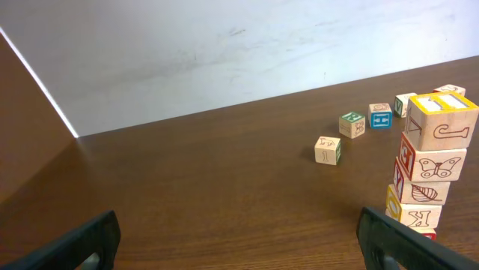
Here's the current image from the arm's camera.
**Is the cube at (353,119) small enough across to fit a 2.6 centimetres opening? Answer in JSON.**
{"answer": false}

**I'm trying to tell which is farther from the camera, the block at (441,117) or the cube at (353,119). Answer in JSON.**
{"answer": "cube"}

